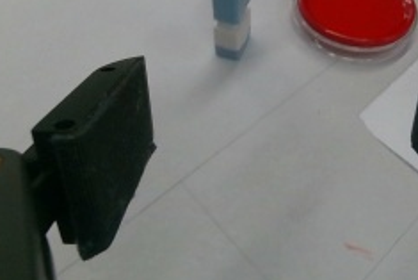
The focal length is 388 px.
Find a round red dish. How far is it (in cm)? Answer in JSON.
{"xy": [356, 6], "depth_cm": 24.5}
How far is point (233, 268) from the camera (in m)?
0.170
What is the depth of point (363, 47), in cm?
22.7
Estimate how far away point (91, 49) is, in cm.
23.5
